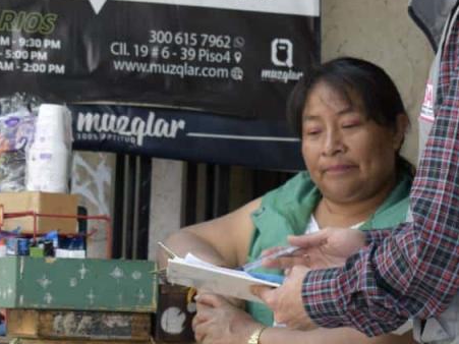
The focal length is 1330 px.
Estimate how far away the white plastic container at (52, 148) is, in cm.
337.9
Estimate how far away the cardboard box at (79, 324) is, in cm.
309.4
